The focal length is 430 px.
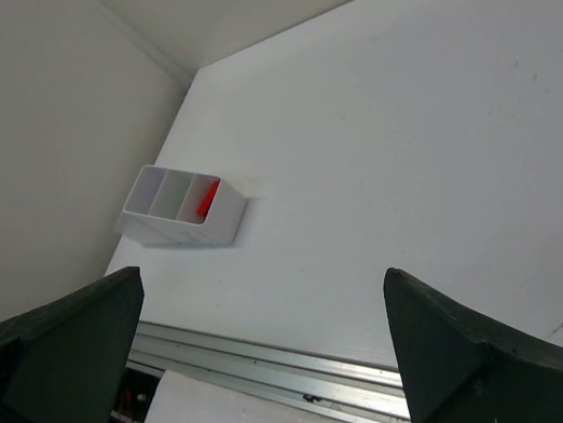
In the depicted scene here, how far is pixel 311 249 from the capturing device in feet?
1.98

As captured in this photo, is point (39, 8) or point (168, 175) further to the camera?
point (39, 8)

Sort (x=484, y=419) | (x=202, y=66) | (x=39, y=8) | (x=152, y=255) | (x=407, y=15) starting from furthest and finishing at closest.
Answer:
(x=202, y=66), (x=39, y=8), (x=152, y=255), (x=407, y=15), (x=484, y=419)

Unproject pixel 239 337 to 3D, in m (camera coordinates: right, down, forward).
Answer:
(-0.060, 0.181, 0.604)

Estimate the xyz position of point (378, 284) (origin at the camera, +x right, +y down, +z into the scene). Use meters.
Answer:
(0.116, 0.088, 0.510)

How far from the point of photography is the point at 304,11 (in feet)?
3.04

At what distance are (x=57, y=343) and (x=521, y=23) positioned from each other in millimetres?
671

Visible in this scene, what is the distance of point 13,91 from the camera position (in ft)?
2.91

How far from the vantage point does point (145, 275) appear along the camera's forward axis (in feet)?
2.73

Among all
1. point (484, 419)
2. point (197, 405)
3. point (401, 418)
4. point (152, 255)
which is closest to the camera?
point (484, 419)

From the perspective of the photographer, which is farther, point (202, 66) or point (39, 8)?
point (202, 66)

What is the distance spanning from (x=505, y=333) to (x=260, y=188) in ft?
2.18

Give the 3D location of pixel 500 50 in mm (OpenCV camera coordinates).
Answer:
(294, -216, 571)

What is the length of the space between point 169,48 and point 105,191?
428 millimetres

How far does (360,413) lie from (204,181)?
0.44 meters

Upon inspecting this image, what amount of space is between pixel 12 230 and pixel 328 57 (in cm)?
72.5

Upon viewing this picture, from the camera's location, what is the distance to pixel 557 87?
0.49m

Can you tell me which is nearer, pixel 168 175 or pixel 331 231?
pixel 331 231

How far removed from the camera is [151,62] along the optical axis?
1142mm

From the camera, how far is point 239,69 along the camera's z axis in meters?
1.02

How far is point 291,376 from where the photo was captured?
0.53 metres

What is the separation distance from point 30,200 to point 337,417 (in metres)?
0.78

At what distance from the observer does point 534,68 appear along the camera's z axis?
1.725 ft
